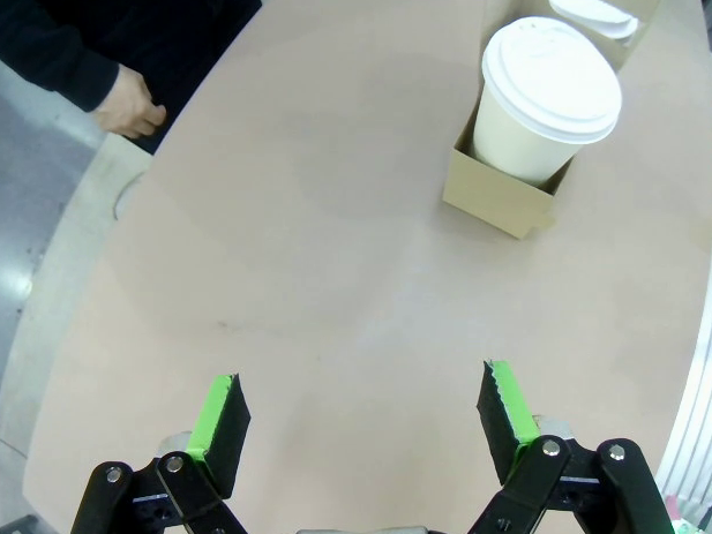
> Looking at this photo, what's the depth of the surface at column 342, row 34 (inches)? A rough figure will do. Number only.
18
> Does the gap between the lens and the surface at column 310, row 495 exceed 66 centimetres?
No.
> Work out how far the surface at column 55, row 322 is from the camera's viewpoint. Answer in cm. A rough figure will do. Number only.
129
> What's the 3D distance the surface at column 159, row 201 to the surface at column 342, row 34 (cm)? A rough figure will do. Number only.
29
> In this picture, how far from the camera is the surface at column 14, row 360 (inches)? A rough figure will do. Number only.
50
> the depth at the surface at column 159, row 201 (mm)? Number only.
416
